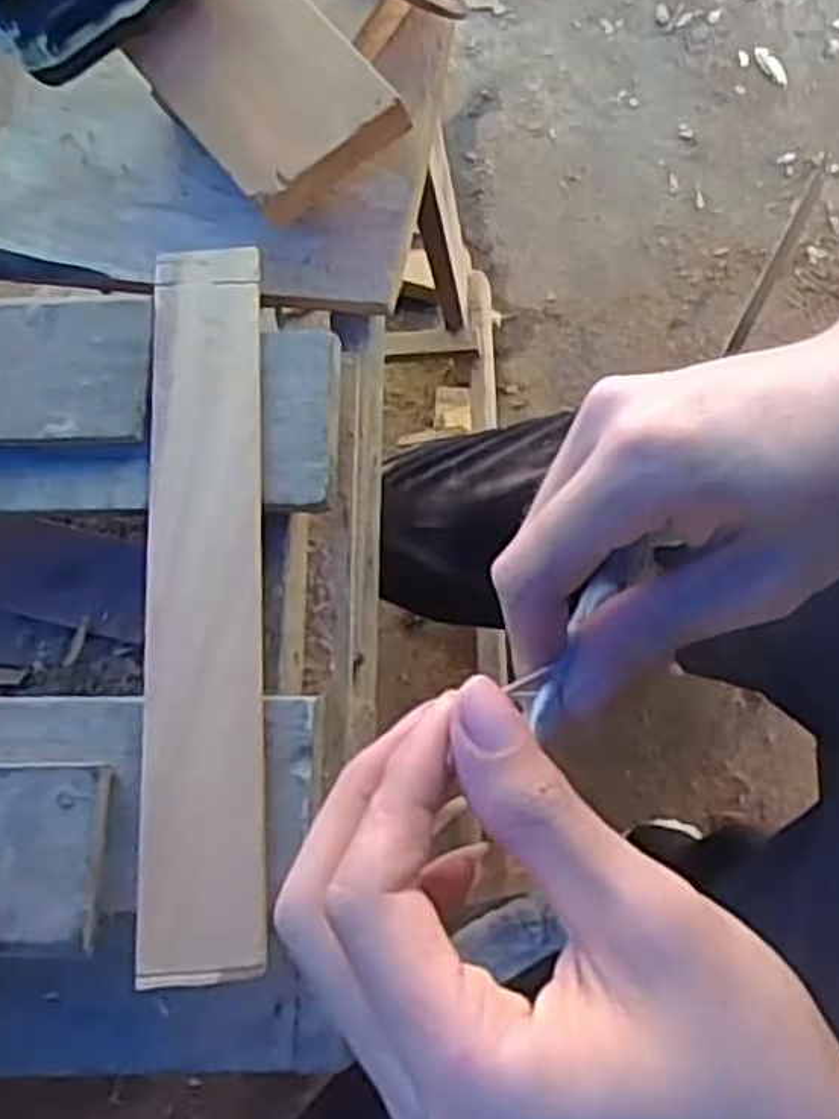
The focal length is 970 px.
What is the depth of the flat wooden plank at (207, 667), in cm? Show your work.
Edge pixels: (202, 250), (198, 986)
Actual size: about 30.4 cm
Apparent size = sqrt((202 - 198)^2 + (986 - 250)^2) = 736 px
Depth = focal length * actual size / apparent size = 970 * 30.4 / 736 = 40.1 cm
